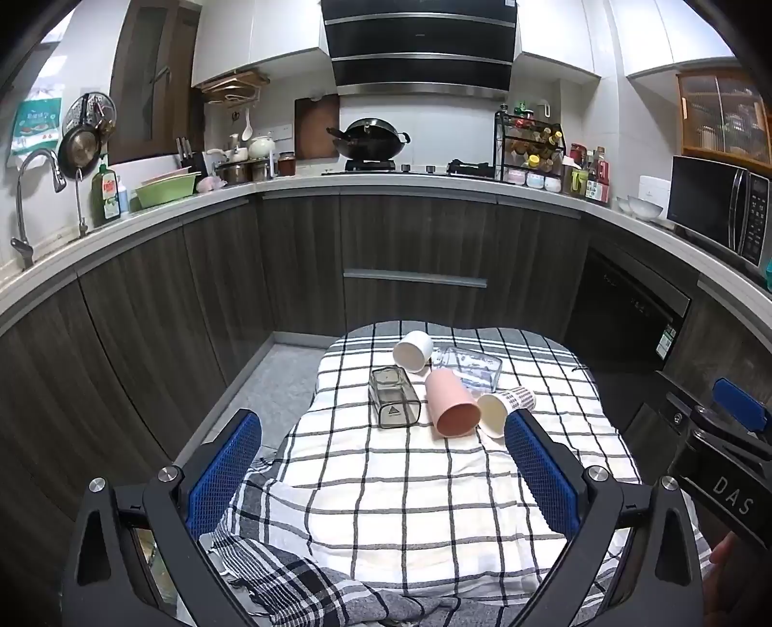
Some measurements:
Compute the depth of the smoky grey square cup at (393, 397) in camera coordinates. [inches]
19.4

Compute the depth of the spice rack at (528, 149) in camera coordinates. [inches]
46.6

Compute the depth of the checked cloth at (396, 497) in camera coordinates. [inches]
13.7

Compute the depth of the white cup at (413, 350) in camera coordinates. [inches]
22.0

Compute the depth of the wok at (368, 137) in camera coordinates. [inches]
41.6

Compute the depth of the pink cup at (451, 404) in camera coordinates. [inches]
16.3

